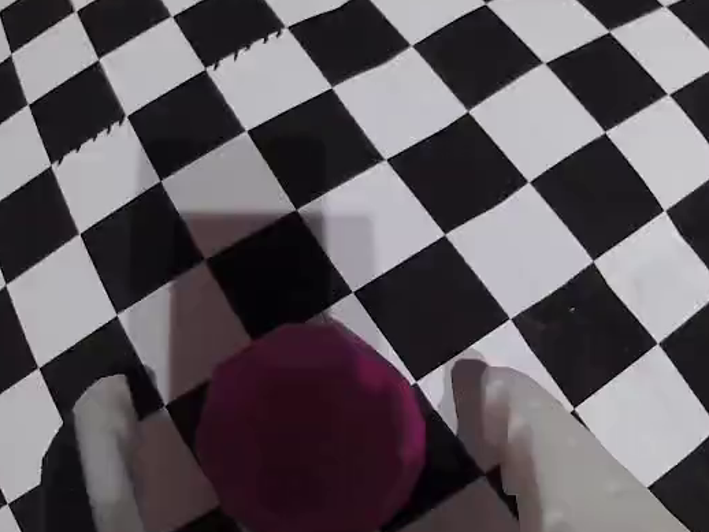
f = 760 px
Which is farther from the spot the photo was taken from, point column 700, row 343 or point column 327, row 58? Use a full sentence.
Of point column 700, row 343 and point column 327, row 58, the one with the larger depth is point column 327, row 58.
What's the straight distance from point column 327, row 58 over to point column 195, row 406? Tell me briefly.
Straight-line distance, point column 327, row 58 to point column 195, row 406: 7.8cm.
Give me the depth of point column 426, row 464. Use a full sentence.
From the lens, point column 426, row 464 is about 12.3cm away.
